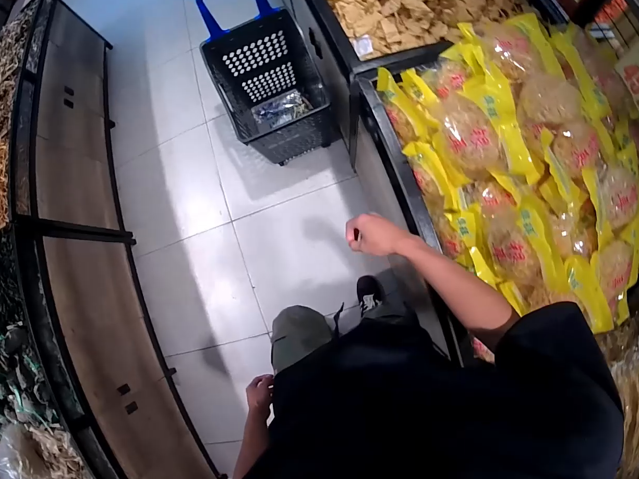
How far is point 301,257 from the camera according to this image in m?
1.565

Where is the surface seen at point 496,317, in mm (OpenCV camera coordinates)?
(259, 117, 411)

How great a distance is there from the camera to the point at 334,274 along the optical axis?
155.7 cm

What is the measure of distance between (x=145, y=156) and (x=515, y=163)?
1918mm

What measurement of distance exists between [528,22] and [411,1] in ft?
1.049

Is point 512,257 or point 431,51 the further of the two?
point 431,51

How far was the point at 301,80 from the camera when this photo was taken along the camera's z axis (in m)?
1.456

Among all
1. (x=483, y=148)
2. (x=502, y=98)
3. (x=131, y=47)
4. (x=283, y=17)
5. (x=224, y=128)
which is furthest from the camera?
(x=131, y=47)

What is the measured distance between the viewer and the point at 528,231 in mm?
450

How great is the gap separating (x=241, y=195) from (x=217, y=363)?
0.931 metres

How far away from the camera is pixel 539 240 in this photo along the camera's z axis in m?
0.437

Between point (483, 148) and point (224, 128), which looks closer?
point (483, 148)

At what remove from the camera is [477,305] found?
16.73 inches

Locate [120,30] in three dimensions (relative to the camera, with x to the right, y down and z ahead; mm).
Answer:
(-1776, -1838, 1988)

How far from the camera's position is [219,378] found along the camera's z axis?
5.319 ft

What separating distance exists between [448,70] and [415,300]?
850 millimetres

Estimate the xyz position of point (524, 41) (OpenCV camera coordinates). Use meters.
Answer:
(0.460, -0.426, 0.497)

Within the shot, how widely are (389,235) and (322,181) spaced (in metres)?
1.076

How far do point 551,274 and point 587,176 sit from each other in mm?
216

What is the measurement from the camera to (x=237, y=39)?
1.091 metres

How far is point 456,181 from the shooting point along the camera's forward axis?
64.3cm

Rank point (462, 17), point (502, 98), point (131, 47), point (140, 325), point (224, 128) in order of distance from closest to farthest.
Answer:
point (502, 98) < point (462, 17) < point (140, 325) < point (224, 128) < point (131, 47)

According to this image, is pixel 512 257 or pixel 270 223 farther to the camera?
pixel 270 223
